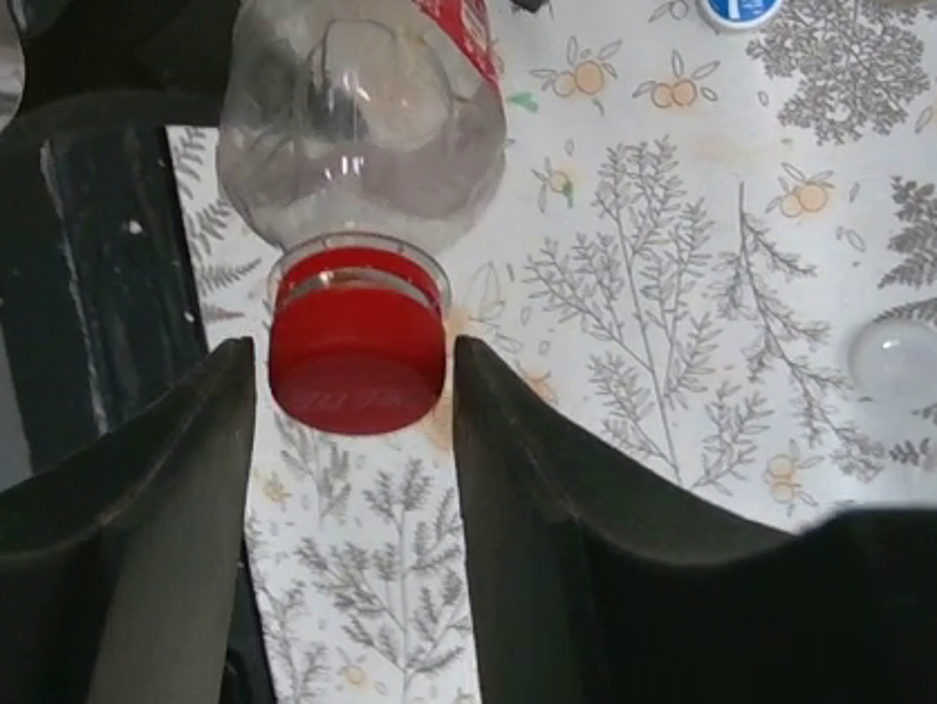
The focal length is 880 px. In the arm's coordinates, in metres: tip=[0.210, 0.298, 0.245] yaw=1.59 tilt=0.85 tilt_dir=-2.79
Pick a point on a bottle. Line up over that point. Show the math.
Bottle: pixel (364, 113)
Going straight down, the gripper lands at: (353, 358)
Gap right in the image ≈ -0.007 m
Gap up in the image ≈ 0.042 m
Image right, in the arm's axes = (cos(yaw), sin(yaw)) = (cos(1.59), sin(1.59)) = (-0.019, 1.000)
Image up, in the arm's axes = (-sin(yaw), cos(yaw)) = (-1.000, -0.019)
Move = gap right × image right + gap up × image up = -0.007 × (-0.019, 1.000) + 0.042 × (-1.000, -0.019) = (-0.042, -0.008) m
Target = tip + move = (0.210, 0.298) + (-0.042, -0.008) = (0.168, 0.290) m
Distance to move = √((-0.042)² + (-0.008)²) = 0.043 m
Lined up already (within 0.02 m)? 0.043 ≥ 0.02, so no
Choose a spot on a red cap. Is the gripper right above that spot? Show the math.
Red cap: pixel (357, 346)
Going straight down, the gripper lands at: (353, 358)
Gap right in the image ≈ 0.005 m
Gap up in the image ≈ 0.005 m
Image right, in the arm's axes = (cos(yaw), sin(yaw)) = (cos(1.59), sin(1.59)) = (-0.019, 1.000)
Image up, in the arm's axes = (-sin(yaw), cos(yaw)) = (-1.000, -0.019)
Move = gap right × image right + gap up × image up = 0.005 × (-0.019, 1.000) + 0.005 × (-1.000, -0.019) = (-0.005, 0.005) m
Target = tip + move = (0.210, 0.298) + (-0.005, 0.005) = (0.205, 0.303) m
Distance to move = √((-0.005)² + 0.005²) = 0.007 m
Lined up (within 0.02 m)? 0.007 < 0.02, so yes
